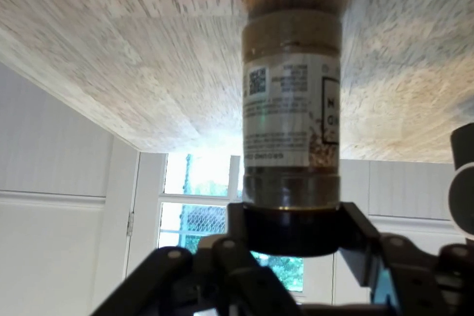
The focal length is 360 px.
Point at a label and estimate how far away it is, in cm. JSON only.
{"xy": [291, 86], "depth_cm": 14.7}
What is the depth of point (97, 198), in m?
1.753
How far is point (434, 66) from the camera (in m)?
0.203
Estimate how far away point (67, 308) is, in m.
1.694
